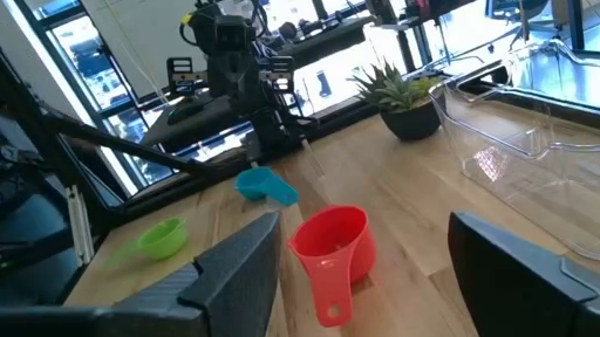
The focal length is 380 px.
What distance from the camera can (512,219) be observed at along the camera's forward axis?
34.8cm

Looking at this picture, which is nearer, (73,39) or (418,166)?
(418,166)

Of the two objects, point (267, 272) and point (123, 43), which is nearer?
point (267, 272)

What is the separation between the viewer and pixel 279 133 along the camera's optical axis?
0.753 metres

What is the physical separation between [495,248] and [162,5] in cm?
357.6

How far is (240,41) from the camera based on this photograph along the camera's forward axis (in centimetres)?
57.8

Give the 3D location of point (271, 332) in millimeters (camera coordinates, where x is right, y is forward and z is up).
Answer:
(-26, 351, -150)

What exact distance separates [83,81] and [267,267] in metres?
4.056

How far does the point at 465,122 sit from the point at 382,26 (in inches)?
100.59

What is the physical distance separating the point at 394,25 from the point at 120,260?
2.634m

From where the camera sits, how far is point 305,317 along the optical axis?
0.350 meters

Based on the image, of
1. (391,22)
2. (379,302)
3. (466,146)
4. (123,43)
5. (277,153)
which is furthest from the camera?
(123,43)

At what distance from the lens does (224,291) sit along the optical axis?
0.215 feet

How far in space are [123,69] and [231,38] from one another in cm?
319.4

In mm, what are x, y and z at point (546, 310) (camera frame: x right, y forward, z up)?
(43, 62, -25)

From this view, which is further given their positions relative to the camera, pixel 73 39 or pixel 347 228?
pixel 73 39

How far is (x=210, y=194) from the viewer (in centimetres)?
73.2

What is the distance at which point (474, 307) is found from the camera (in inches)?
3.47

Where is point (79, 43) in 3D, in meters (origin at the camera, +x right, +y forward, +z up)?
(-1.917, 3.444, 1.090)

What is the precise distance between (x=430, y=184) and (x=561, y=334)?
1.378 ft

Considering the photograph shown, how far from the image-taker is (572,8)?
2902mm

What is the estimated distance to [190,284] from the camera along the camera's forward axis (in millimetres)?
65

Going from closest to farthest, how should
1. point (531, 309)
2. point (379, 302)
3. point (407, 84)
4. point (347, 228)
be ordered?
point (531, 309)
point (379, 302)
point (347, 228)
point (407, 84)
